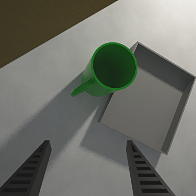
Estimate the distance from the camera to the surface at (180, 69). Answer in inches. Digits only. 14.5
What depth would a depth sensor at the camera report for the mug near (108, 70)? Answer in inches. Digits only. 13.7
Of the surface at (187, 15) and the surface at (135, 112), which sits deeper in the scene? surface at (187, 15)
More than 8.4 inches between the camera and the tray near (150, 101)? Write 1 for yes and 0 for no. 1
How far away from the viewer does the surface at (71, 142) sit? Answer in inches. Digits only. 12.8
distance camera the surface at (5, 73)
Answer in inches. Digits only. 12.1
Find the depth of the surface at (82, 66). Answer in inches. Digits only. 13.4
